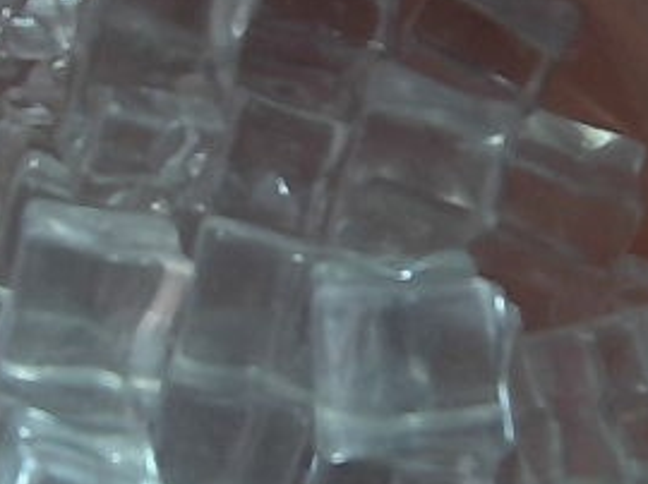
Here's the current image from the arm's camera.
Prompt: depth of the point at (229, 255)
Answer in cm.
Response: About 15.7 cm.

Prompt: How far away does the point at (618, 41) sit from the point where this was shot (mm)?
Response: Around 161 mm.

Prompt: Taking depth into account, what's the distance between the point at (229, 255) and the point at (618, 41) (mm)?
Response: It's about 64 mm.

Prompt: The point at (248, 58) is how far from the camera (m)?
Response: 0.161 m.

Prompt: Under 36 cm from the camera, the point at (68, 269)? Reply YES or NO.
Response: YES

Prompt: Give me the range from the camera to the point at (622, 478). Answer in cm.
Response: 16.7 cm or so.

